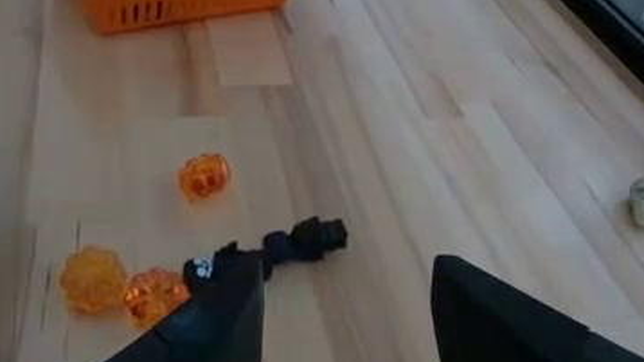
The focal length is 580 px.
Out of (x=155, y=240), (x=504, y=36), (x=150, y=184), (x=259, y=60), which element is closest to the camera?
(x=155, y=240)

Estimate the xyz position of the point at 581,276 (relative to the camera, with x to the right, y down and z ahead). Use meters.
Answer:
(0.119, 0.044, 0.275)

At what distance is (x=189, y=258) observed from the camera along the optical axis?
23.5 cm

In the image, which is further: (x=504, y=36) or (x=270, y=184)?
(x=504, y=36)

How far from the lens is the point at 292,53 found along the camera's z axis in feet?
1.160

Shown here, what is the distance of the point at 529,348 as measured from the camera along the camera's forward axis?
0.237ft

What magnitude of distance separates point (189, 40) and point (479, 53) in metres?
0.192

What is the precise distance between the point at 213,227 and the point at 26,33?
0.550 feet

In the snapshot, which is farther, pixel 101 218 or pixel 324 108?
pixel 324 108

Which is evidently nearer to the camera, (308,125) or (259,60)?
(308,125)

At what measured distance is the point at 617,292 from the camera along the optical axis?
0.896 ft

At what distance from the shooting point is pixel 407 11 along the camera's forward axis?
420 millimetres

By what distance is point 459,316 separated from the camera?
0.307 feet

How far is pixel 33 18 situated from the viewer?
0.324 meters

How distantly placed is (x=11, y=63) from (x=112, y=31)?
2.31 inches

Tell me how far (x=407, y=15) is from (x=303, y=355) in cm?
27.7

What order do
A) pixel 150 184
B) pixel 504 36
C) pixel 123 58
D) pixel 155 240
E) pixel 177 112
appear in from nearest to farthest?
pixel 155 240 → pixel 150 184 → pixel 177 112 → pixel 123 58 → pixel 504 36

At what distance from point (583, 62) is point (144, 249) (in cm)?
33.4

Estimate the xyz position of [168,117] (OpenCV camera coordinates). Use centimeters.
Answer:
(-7.8, -3.2, 29.1)

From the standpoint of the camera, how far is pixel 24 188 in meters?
0.241

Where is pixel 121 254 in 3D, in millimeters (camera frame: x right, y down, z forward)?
(-80, 29, 230)

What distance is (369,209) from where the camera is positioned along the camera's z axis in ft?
0.906

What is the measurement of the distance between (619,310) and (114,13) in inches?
11.55
